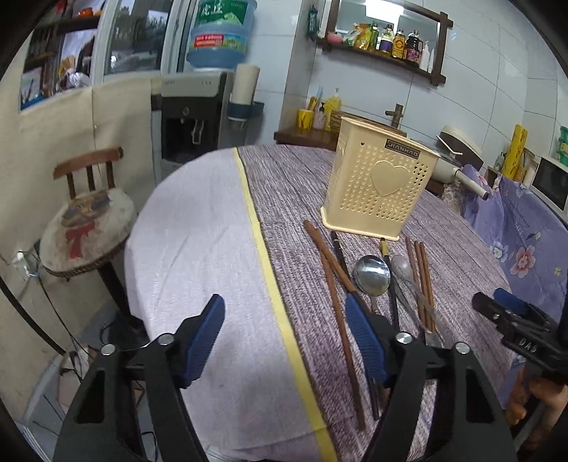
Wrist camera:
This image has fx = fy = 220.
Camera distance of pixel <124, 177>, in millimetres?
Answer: approximately 713 millimetres
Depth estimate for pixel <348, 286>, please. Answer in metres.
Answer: approximately 0.220 metres
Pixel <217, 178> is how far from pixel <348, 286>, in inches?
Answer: approximately 12.0 inches
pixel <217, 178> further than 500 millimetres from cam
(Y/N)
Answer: N
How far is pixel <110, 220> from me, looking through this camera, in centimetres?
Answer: approximately 39.7 centimetres
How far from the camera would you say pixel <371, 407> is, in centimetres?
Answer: approximately 12.5 centimetres
